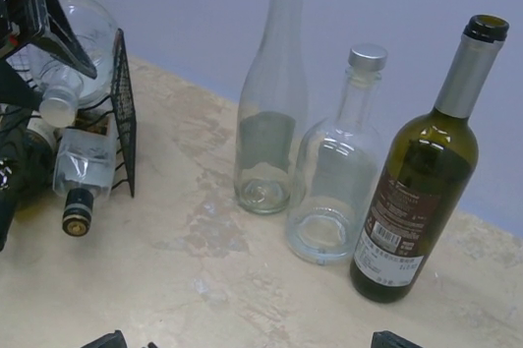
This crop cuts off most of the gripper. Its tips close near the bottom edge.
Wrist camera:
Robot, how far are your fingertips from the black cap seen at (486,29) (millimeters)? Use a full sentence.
Distance from the claw tips to the black cap seen at (486,29) is estimated at 283 millimeters.
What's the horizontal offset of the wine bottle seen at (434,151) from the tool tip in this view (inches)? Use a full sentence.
The lateral shift required before the jaws line up with the wine bottle seen at (434,151) is 6.0 inches to the right.
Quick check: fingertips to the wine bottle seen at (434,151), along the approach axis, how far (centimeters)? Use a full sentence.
The forward offset of the wine bottle seen at (434,151) from the gripper's fingertips along the gripper's pointing direction is 21.8 centimeters.
